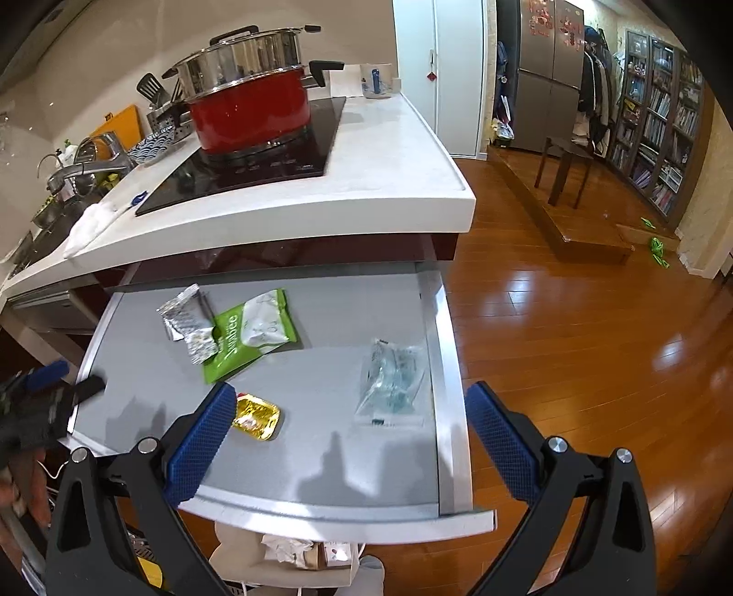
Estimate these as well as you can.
* **distance camera to the point at x=587, y=400:** 838 mm
* **nearest to cam (the grey drawer located at x=321, y=459|the point at x=204, y=91):** The grey drawer located at x=321, y=459
* **camera depth of the point at x=156, y=192:** 347 mm
* **the point at x=405, y=518 depth (from camera):** 187 mm
